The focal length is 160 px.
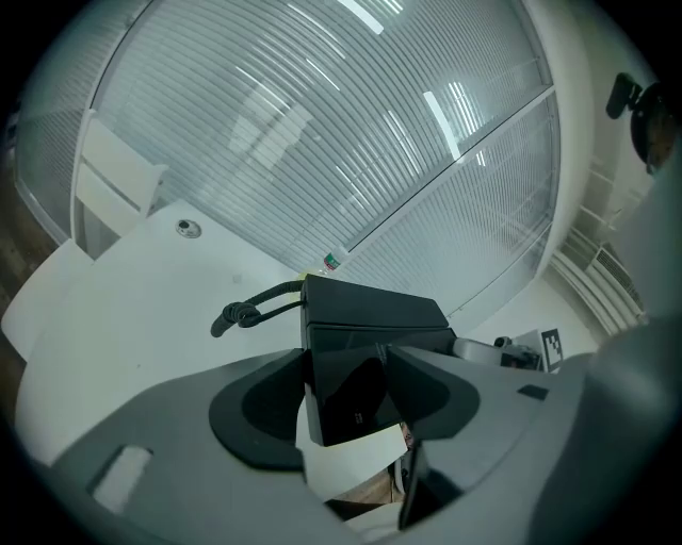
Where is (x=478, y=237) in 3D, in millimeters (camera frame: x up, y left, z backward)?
(177, -714, -684)

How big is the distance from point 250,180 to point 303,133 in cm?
18.4

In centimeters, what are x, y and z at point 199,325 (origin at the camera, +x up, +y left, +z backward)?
(-9.4, 24.8, -21.8)

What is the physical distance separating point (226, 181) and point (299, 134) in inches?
9.11

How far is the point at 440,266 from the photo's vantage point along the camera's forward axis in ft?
2.484

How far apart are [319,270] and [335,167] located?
0.954ft

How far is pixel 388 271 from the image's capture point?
70.1 centimetres

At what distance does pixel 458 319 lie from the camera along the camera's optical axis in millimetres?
1269

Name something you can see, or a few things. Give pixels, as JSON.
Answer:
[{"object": "black cord", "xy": [250, 309]}, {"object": "small round fitting", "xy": [189, 227]}, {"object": "white chair", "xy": [107, 181]}]

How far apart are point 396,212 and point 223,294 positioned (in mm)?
535

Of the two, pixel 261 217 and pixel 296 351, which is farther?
pixel 261 217

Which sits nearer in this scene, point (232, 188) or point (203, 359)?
point (203, 359)

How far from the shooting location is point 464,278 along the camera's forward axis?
0.878 meters

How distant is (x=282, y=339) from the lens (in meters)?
0.346

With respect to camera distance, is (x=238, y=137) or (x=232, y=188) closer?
(x=238, y=137)

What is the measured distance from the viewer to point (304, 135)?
1.081 feet

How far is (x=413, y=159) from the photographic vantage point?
0.414m

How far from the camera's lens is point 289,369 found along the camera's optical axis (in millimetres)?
68
